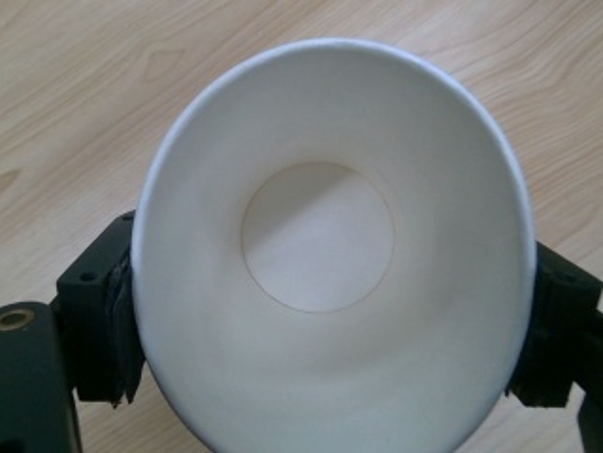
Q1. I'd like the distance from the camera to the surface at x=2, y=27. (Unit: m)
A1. 0.163

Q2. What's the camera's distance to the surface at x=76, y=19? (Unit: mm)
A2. 166

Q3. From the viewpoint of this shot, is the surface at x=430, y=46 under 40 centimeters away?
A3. Yes.

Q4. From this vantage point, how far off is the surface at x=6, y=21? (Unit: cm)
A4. 16.3

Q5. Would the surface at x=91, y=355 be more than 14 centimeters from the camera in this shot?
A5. No.

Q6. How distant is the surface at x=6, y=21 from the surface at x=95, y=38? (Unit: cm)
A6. 4.0

